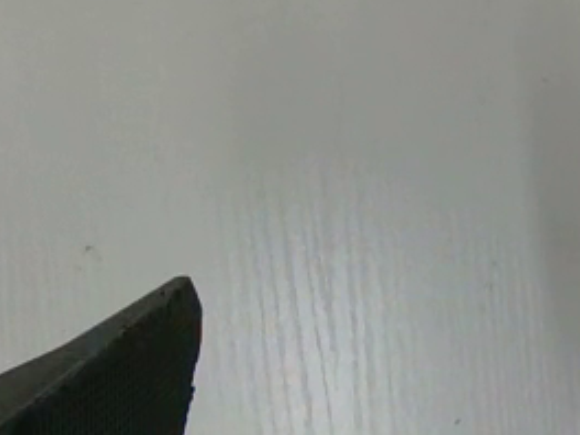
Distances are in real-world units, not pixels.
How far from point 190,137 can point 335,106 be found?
0.173 ft

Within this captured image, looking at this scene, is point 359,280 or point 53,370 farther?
point 359,280

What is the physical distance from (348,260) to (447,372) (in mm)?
48

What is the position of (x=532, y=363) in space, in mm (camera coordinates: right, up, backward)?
(75, -45, -260)

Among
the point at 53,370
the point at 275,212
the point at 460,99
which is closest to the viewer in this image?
the point at 53,370

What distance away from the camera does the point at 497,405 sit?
26.4 cm

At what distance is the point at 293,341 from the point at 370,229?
45 mm

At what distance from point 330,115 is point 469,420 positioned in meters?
0.108

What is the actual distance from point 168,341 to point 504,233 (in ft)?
0.507

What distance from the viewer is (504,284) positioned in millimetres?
263

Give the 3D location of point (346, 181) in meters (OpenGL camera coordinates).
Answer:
(0.019, 0.012, -0.282)

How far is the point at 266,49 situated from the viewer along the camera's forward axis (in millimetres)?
293

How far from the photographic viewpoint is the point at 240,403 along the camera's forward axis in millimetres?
294

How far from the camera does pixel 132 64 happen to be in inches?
12.24

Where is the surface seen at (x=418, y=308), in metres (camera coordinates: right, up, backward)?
(0.041, -0.029, -0.273)

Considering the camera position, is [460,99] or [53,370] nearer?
[53,370]

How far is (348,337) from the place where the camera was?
28.1 cm

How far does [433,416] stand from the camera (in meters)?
0.271

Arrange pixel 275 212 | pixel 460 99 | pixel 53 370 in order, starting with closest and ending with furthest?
pixel 53 370
pixel 460 99
pixel 275 212

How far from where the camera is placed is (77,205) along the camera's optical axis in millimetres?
317

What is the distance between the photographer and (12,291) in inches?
12.85

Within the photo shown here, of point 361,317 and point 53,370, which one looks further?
point 361,317
